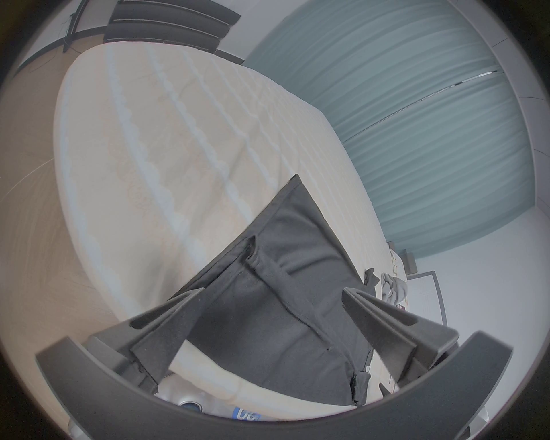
Prompt: depth from camera for the spot at x=290, y=110
In metres, please.
Response: 0.457 m

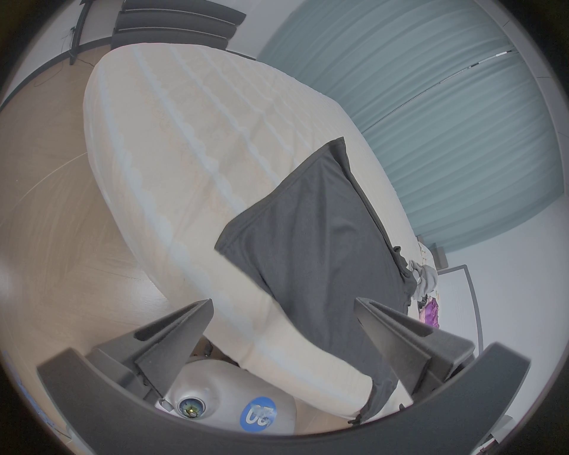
Prompt: depth from camera for the spot at x=342, y=263
In metres, please.
Response: 0.233 m

